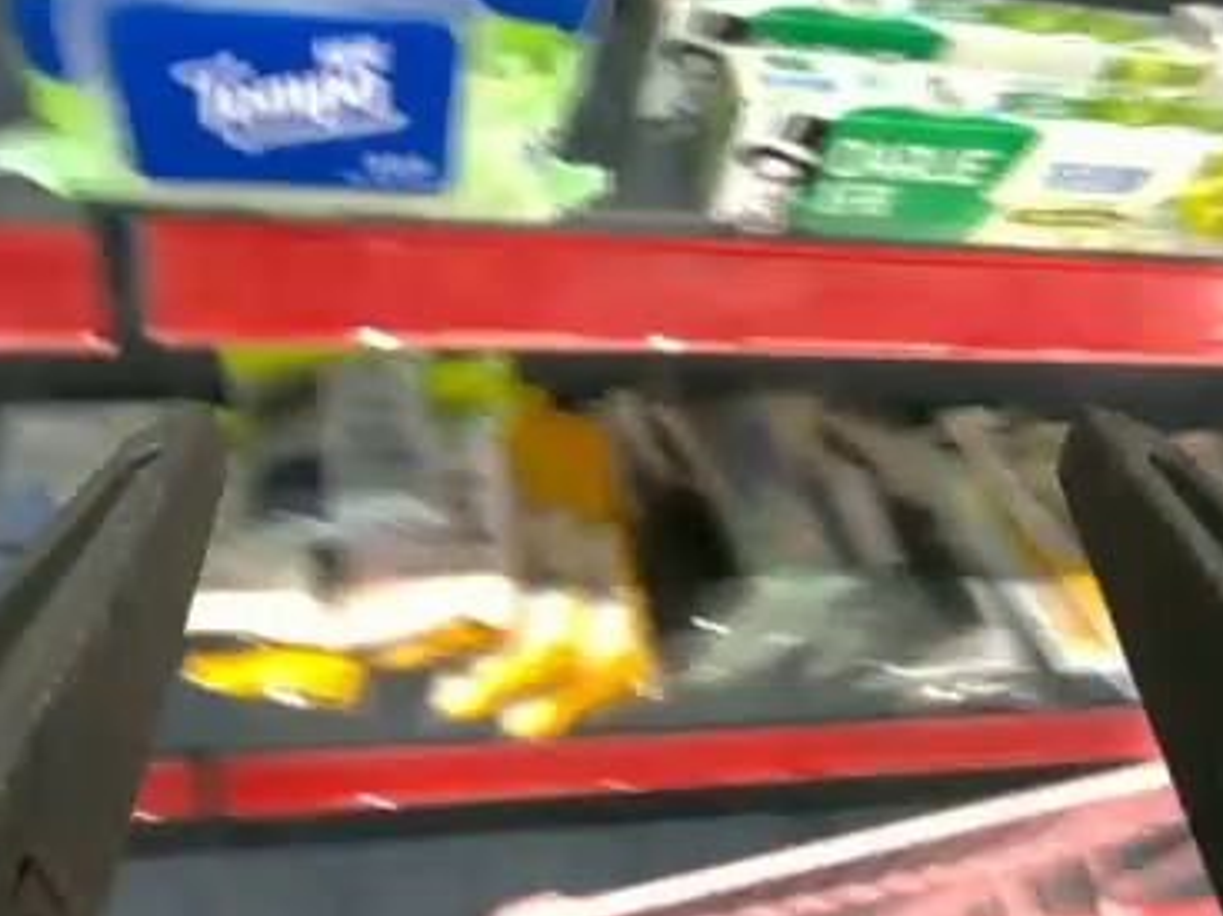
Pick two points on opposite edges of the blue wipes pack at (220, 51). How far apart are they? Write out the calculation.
True size ≈ 15.9 cm
Edge pixels: (18, 51), (591, 51)
Size in the image = 591 - 18 = 573 px
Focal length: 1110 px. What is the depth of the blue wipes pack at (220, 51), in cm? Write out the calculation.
Depth = focal length * true size / size in the image = 1110 * 15.9 / 573 = 30.8 cm
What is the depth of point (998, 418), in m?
0.872
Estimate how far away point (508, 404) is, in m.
0.775
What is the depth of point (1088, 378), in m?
0.889
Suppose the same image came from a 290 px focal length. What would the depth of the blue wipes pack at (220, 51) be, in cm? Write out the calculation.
Depth = focal length * true size / size in the image = 290 * 15.9 / 573 = 8.0 cm
